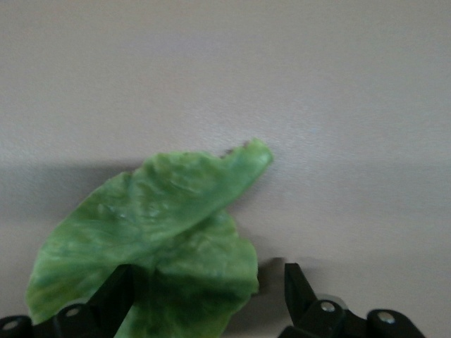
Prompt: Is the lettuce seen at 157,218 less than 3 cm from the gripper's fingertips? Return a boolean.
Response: false

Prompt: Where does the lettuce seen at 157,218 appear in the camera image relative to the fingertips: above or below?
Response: above

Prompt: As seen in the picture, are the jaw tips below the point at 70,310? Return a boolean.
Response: false

